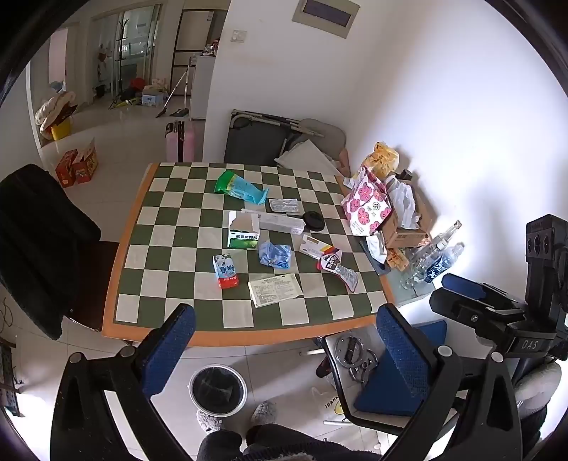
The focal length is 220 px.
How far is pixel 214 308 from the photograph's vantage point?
0.502 m

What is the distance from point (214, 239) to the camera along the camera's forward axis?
62.3cm

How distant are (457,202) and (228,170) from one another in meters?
0.907

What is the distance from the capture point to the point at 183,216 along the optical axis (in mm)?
638

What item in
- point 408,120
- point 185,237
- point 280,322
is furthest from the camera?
point 408,120

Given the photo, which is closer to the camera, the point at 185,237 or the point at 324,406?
the point at 185,237

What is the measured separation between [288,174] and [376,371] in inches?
37.37

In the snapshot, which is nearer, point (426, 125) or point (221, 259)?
point (221, 259)

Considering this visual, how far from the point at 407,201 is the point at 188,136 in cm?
149.0

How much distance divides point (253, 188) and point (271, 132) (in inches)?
30.57

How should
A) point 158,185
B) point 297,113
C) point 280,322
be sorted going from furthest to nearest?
point 297,113 → point 158,185 → point 280,322

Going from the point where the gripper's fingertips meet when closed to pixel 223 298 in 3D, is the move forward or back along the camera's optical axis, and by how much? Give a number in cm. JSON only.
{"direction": "forward", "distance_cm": 39.3}

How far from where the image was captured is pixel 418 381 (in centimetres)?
6.6

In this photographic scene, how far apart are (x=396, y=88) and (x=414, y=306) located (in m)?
1.136

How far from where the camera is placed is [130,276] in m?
0.470

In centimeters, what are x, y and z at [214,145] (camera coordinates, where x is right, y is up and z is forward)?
(-53.8, 72.2, 146.9)

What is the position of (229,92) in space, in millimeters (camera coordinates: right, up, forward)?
(-365, 974, 1148)

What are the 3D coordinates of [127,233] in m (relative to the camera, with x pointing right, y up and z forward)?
(-0.479, 0.022, 0.536)

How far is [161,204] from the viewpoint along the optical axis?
0.637 meters

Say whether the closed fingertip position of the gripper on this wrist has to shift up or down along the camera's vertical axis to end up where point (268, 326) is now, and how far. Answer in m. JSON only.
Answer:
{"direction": "down", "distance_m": 0.178}

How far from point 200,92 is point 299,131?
5.990 feet

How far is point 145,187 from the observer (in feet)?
2.166

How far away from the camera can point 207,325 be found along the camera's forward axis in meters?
0.471

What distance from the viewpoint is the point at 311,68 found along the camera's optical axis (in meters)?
1.068

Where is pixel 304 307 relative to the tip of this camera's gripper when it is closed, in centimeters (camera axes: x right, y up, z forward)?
(5.0, -14.7, 44.2)

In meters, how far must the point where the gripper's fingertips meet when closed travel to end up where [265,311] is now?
0.435

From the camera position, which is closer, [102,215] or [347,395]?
[347,395]
